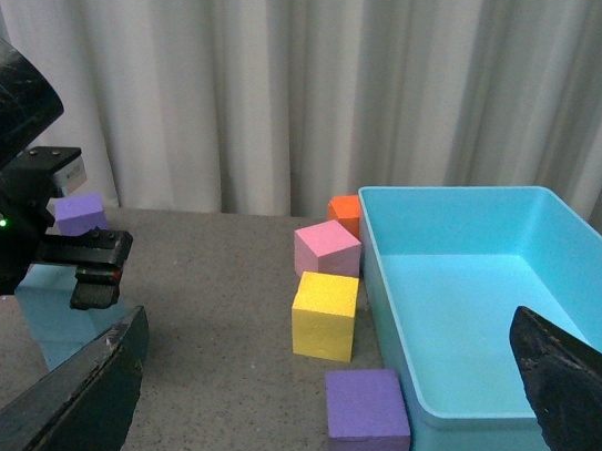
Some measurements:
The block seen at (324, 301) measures 59 mm across.
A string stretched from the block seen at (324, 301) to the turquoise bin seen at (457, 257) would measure 261 mm.
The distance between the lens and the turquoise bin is 598 mm.
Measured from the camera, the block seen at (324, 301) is 428 mm away.
